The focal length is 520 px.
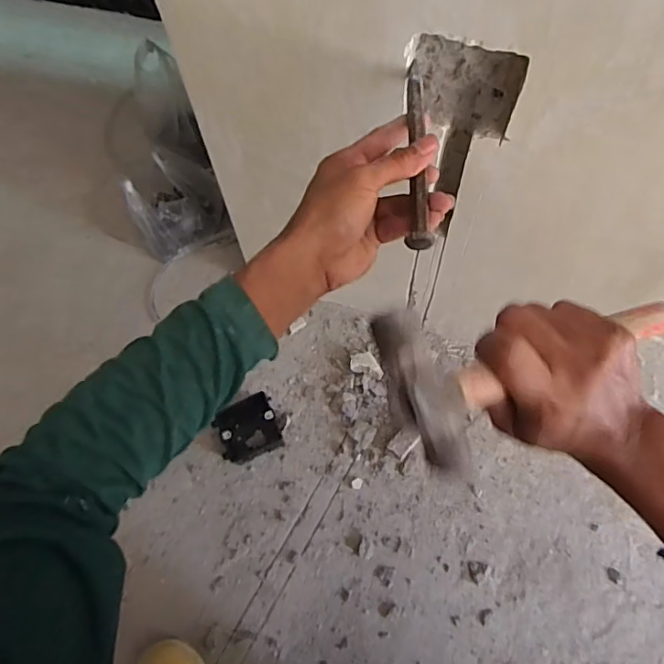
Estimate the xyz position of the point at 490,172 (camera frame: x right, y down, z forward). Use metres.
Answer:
(0.150, -0.151, 0.493)

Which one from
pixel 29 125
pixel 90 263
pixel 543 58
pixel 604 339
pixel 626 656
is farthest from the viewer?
pixel 29 125

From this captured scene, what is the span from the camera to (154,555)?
2.287 feet

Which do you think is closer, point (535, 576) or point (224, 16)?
point (224, 16)

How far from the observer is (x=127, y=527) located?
0.715 metres

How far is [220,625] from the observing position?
654 mm

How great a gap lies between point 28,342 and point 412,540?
0.659 metres

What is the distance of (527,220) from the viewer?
0.541 meters

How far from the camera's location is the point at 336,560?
2.250 ft

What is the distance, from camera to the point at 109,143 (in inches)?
39.70

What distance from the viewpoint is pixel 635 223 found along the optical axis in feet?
1.597

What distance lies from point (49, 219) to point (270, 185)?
0.492m

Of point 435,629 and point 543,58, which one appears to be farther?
point 435,629

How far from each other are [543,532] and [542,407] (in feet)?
1.602

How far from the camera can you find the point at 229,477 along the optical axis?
0.735 meters

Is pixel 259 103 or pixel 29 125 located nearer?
pixel 259 103

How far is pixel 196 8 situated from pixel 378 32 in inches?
6.33

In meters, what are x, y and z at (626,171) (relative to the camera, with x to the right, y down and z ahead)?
(0.248, -0.135, 0.438)

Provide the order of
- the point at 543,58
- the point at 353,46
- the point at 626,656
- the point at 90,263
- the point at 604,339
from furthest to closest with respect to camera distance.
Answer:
1. the point at 90,263
2. the point at 626,656
3. the point at 353,46
4. the point at 543,58
5. the point at 604,339

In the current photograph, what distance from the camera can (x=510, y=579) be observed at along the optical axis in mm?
669

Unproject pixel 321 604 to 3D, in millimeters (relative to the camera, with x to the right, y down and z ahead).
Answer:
(-13, 348, 667)

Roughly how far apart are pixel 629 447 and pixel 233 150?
19.18 inches

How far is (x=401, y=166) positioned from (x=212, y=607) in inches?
23.05
